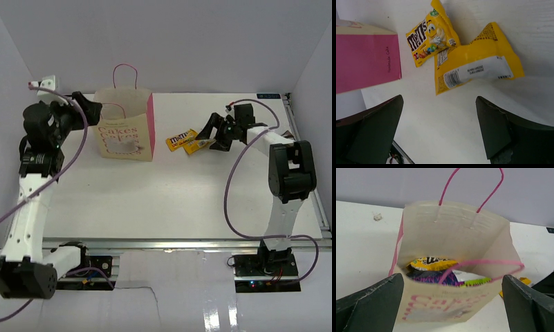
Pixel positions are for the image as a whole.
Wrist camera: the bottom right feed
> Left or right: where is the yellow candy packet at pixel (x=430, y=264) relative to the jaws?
left
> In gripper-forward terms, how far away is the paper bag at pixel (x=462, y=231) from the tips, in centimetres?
about 21.3 centimetres
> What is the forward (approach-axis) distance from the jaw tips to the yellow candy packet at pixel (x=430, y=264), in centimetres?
about 18.7 centimetres
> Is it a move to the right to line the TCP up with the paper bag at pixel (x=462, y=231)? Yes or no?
yes
